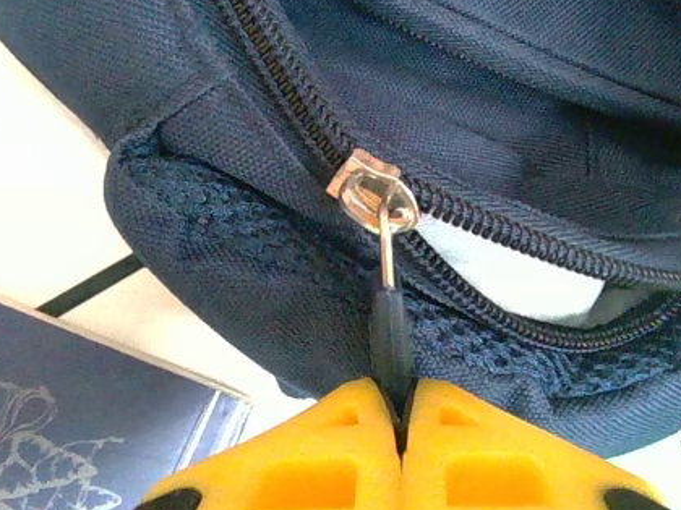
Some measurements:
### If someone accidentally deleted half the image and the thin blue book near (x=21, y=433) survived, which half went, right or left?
right

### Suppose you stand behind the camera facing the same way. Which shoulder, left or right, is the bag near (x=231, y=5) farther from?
right

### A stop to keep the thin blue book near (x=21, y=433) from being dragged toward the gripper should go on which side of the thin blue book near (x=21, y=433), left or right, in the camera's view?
right

